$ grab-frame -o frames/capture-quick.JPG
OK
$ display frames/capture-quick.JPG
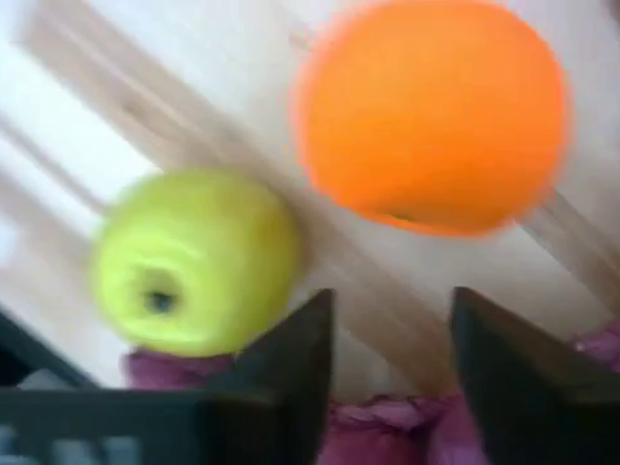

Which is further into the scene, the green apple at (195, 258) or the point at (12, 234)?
the point at (12, 234)
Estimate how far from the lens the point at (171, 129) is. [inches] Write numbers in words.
eight inches
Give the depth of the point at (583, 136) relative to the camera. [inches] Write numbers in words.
six inches
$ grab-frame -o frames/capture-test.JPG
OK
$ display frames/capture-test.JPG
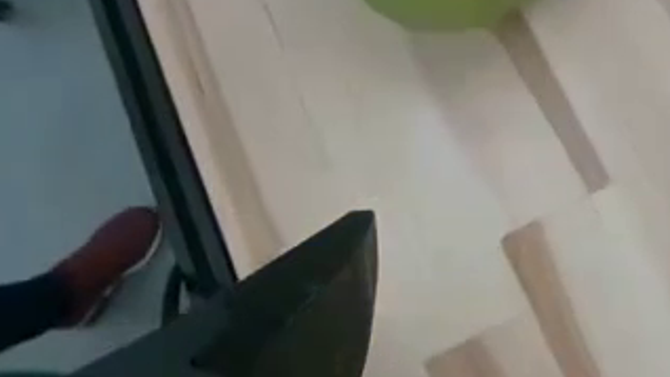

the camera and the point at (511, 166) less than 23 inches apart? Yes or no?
yes
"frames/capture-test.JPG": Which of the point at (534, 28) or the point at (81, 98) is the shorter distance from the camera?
the point at (534, 28)
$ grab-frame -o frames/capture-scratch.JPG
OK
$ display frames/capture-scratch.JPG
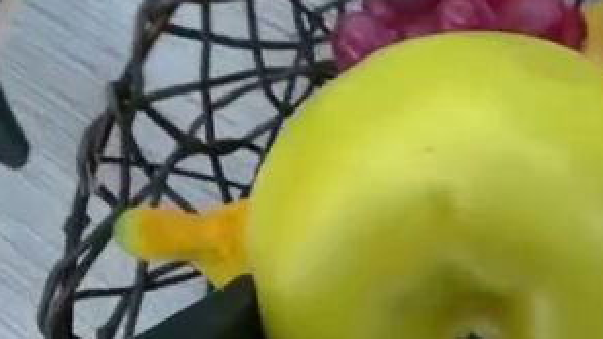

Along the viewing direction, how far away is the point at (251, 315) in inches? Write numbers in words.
four inches
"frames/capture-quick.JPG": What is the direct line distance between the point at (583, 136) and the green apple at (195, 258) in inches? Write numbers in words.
six inches
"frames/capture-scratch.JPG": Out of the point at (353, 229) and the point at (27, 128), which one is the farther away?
the point at (27, 128)
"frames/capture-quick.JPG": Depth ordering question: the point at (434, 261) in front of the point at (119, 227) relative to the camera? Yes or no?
no
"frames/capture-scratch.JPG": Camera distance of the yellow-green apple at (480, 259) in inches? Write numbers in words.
three inches
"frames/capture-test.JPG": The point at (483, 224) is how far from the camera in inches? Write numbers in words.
nine inches
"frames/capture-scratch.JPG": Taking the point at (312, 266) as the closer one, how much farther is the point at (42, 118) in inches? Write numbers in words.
eleven inches
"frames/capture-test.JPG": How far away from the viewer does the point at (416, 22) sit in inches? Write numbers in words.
eight inches
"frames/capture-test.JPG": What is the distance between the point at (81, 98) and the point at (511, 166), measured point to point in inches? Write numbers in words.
forty-six inches
